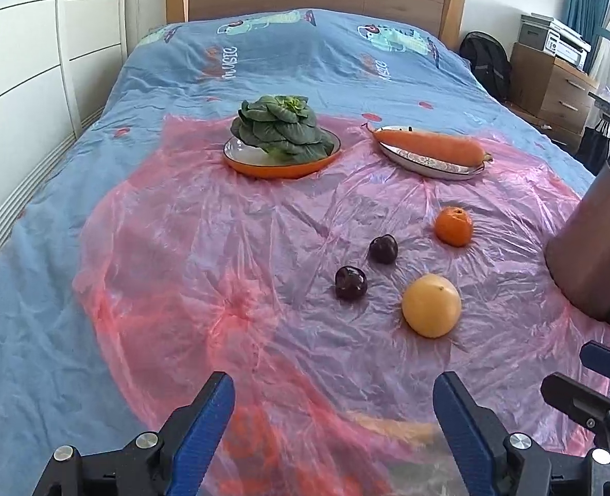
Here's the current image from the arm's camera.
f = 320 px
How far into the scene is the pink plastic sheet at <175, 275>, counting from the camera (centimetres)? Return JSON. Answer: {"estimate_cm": 26.2}
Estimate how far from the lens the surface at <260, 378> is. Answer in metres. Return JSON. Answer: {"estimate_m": 0.197}
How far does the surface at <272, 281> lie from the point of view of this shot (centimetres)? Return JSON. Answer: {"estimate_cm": 26.8}
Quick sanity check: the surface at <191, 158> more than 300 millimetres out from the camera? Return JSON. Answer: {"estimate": true}
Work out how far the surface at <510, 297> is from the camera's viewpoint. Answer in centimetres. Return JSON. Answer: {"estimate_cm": 26.5}
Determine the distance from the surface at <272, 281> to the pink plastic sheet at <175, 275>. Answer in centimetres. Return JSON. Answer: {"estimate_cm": 8.7}
